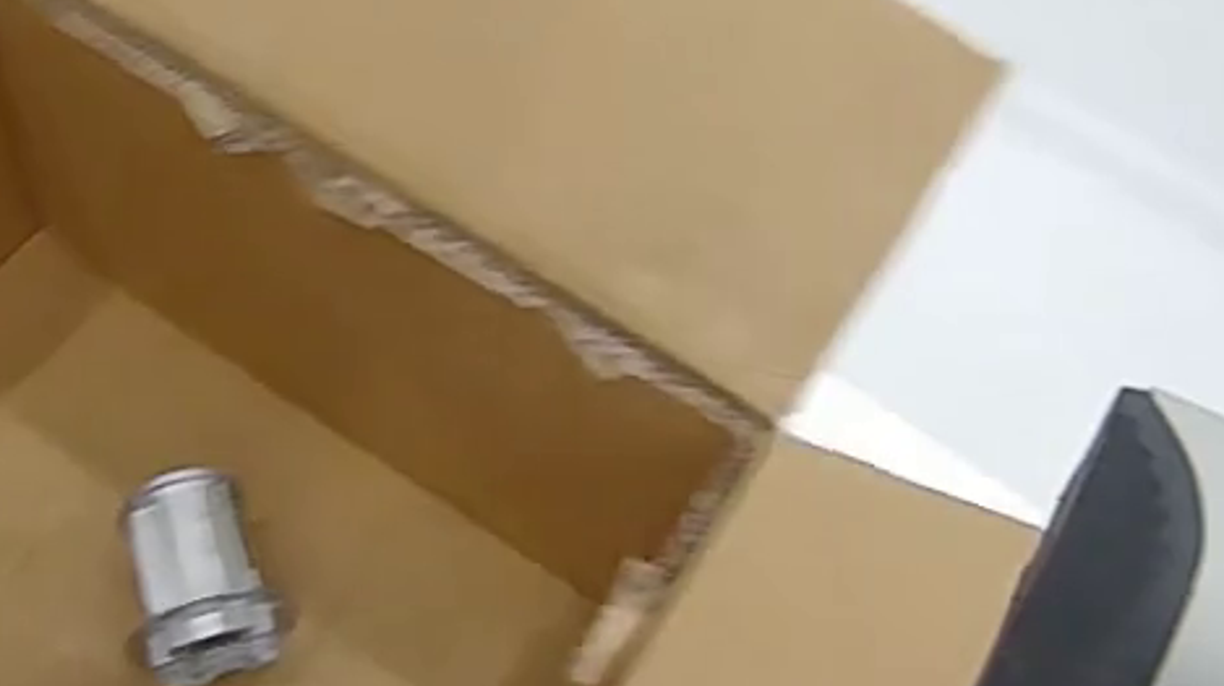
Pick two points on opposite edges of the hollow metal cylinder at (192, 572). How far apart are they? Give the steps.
Physical size ≈ 7.0 cm
Endpoints: (161, 474), (225, 676)
Apparent size = √((225 − 161)² + (676 − 474)²) = 212 px
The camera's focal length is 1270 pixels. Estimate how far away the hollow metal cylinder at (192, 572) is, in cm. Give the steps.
Distance = focal length × physical size / apparent size = 1270 × 7.0 / 212 = 41.9 cm
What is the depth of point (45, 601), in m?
0.453
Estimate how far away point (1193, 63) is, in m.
1.585
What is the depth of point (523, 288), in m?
0.363
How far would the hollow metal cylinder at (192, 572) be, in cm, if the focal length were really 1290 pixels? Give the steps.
Distance = focal length × physical size / apparent size = 1290 × 7.0 / 212 = 42.6 cm
